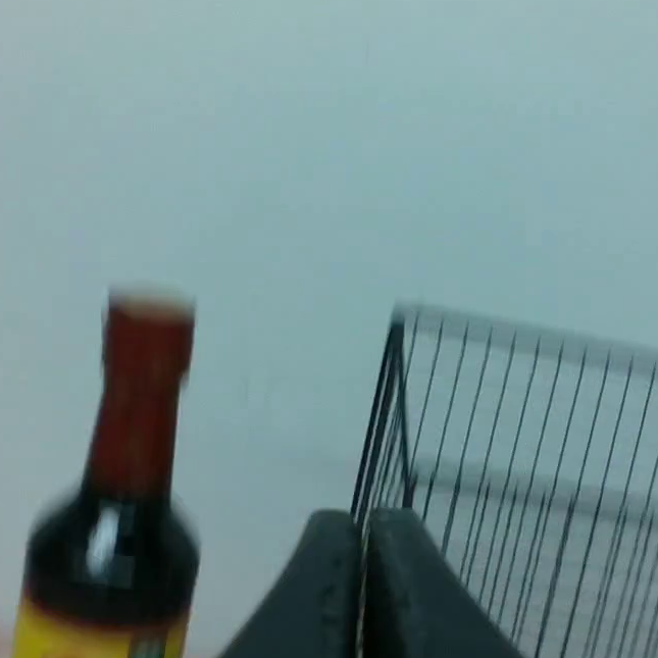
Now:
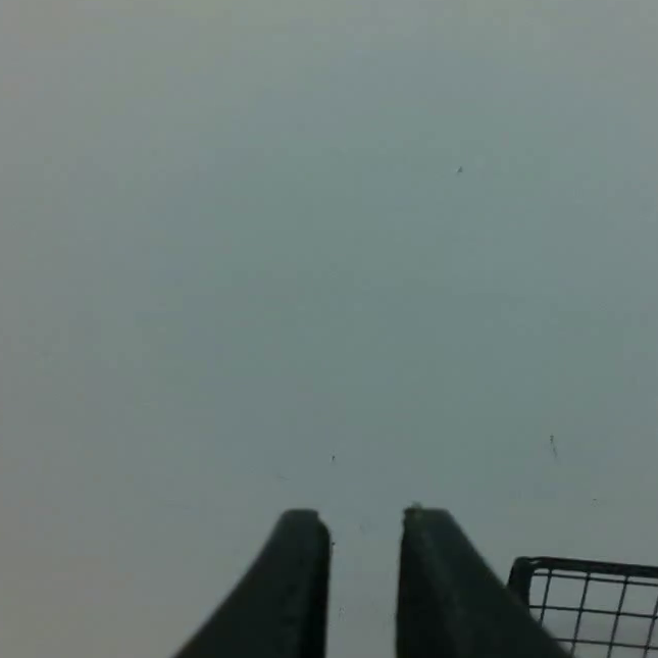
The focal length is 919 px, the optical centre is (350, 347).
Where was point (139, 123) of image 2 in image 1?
out of view
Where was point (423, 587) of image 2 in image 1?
on the gripper
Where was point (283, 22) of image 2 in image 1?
out of view
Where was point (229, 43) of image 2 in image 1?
out of view
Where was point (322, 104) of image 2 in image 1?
out of view
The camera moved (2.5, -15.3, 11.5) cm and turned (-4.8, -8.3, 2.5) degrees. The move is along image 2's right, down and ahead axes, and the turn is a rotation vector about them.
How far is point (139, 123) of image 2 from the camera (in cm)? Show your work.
Match in image 1: out of view, so can't triangulate
Estimated depth ≈ 34.1 cm
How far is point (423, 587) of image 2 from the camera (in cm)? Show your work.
Match in image 1: it moves with the camera, so can't triangulate
Estimated depth ≈ 9.8 cm
